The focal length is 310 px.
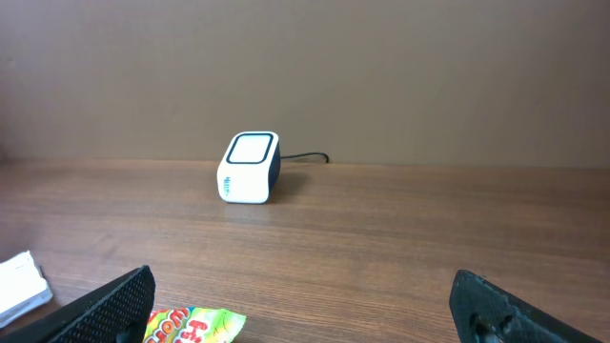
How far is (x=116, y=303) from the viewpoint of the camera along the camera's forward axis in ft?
0.25

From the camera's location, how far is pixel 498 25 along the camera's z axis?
0.48 metres

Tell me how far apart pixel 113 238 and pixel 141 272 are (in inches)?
17.53

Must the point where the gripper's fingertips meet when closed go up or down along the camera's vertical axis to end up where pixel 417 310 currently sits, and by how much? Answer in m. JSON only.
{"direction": "down", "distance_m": 0.104}

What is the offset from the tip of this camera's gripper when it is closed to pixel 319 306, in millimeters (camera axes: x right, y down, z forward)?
(18, 106, 224)

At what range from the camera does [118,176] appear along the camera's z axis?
0.68m

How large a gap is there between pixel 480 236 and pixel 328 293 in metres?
0.22

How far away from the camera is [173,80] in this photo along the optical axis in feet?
2.13

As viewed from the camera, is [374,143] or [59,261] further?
[374,143]

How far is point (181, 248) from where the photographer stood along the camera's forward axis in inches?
16.77

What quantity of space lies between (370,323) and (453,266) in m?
0.13

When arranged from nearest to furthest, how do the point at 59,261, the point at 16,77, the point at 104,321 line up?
the point at 104,321 < the point at 59,261 < the point at 16,77

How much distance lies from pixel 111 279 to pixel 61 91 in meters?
0.58

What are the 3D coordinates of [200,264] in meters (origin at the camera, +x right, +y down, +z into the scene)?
(-0.129, 0.120, 0.391)

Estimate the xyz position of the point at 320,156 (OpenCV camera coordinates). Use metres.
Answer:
(0.039, -0.029, 0.654)

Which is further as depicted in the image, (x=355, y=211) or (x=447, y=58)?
(x=447, y=58)

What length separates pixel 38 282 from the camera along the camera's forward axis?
34.3 cm

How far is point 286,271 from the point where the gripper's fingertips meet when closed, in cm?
28.8

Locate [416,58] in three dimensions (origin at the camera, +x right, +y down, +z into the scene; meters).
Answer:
(0.196, -0.193, 0.531)

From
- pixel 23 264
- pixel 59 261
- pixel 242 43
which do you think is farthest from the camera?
pixel 242 43

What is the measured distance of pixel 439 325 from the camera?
0.29 meters

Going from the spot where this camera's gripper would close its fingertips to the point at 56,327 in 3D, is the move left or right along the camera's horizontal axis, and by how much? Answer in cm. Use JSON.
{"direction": "left", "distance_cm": 4.8}

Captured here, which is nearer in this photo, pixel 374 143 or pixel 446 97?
pixel 446 97

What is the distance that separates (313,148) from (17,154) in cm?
83.4

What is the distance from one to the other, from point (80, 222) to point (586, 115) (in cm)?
86.6

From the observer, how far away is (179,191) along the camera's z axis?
0.59 meters

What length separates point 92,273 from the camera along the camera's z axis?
0.39 m
